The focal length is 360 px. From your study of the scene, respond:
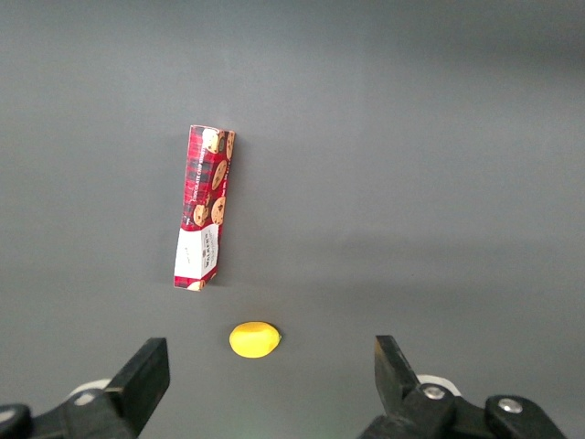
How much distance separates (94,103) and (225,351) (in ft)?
1.465

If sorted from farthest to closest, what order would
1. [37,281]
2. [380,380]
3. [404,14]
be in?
1. [37,281]
2. [404,14]
3. [380,380]

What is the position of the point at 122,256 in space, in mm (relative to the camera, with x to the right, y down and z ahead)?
(-279, 52, 573)

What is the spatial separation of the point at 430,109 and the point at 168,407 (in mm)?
691

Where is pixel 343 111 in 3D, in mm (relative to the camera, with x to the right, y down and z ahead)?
(72, -170, 532)

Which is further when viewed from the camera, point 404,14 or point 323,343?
point 323,343

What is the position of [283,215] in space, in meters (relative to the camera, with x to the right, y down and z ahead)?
(-0.018, -0.014, 0.566)

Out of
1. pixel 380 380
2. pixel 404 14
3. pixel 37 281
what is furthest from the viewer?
pixel 37 281

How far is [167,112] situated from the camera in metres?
0.527

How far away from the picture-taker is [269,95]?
1.726 feet

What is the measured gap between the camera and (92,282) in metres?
0.582

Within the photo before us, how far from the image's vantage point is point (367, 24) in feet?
1.657

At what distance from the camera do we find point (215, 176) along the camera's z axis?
1.620ft

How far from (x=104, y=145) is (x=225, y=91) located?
0.664 feet

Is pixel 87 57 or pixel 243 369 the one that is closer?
pixel 87 57

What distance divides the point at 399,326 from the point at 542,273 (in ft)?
0.835

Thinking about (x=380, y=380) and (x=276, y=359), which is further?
(x=276, y=359)

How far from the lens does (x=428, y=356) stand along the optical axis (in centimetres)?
62.8

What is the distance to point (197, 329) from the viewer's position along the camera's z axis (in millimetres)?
603

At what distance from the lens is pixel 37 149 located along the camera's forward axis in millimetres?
537

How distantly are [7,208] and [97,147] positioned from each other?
172 millimetres

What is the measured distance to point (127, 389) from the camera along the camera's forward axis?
0.107m

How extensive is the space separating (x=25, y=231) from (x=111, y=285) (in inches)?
6.21
